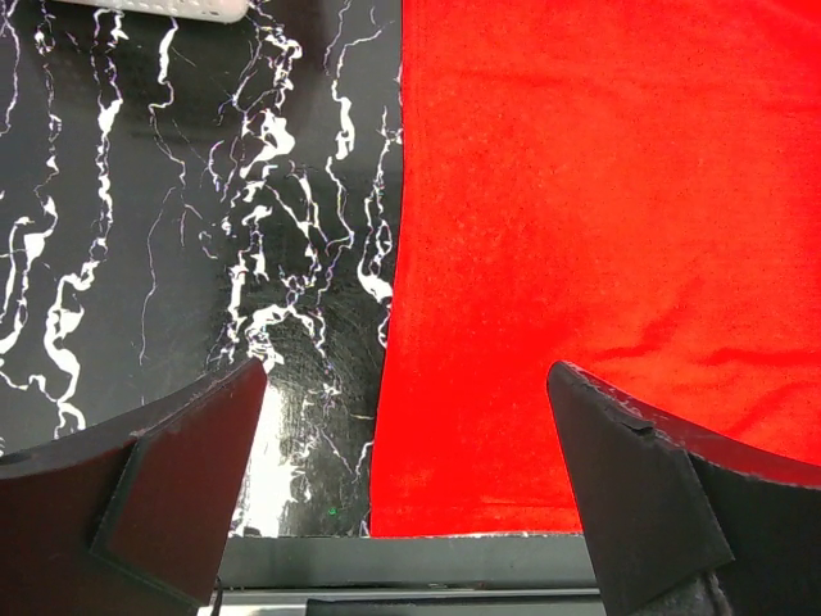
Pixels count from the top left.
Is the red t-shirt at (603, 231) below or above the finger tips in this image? Above
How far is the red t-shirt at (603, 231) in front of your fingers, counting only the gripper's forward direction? Approximately 222 mm
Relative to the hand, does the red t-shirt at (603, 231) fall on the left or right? Right
